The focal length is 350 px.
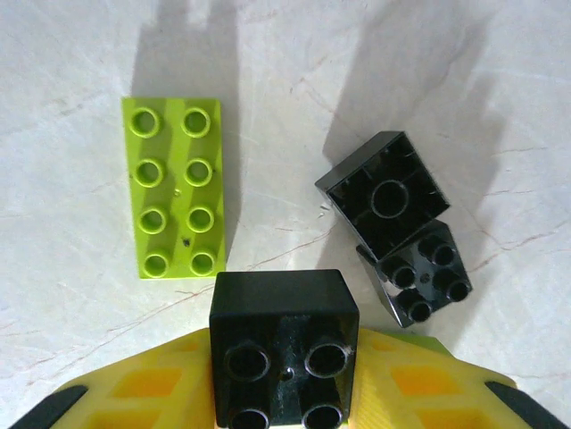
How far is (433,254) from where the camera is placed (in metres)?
0.122

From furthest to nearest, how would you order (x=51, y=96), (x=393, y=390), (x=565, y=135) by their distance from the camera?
(x=565, y=135), (x=51, y=96), (x=393, y=390)

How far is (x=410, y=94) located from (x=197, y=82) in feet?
0.259

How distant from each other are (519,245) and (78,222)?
0.183m

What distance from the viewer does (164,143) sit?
116mm

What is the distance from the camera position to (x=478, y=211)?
0.484 feet

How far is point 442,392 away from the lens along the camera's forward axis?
0.064 metres

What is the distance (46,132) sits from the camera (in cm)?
11.9

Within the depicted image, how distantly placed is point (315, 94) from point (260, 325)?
0.089m

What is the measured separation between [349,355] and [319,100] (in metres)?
0.090

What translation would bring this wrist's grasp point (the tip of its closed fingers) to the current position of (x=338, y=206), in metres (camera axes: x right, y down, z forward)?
(0.018, -0.038, 0.023)

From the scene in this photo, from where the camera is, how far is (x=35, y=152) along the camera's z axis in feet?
0.396

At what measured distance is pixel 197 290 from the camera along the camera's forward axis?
0.461ft

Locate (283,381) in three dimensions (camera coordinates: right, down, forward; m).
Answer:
(0.001, 0.036, 0.076)

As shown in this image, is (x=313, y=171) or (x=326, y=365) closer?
(x=326, y=365)

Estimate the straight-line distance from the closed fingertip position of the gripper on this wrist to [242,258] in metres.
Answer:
0.053

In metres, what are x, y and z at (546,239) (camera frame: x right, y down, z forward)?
(0.119, 0.011, 0.155)

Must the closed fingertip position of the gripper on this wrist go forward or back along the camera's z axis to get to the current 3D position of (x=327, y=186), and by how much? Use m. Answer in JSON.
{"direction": "forward", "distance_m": 0.023}

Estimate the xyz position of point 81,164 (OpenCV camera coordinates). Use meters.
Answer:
(-0.071, -0.018, 0.123)

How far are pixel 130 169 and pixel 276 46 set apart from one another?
2.58 inches

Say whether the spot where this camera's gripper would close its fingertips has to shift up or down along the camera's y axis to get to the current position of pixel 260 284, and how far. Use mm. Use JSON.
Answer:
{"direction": "up", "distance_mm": 19}

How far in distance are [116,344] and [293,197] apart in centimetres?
9.4

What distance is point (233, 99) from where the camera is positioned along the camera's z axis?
0.124 meters

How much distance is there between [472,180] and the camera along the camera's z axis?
14.4cm

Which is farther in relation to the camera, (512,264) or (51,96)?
(512,264)

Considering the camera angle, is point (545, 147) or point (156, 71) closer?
point (156, 71)

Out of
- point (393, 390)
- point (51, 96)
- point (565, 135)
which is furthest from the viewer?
point (565, 135)
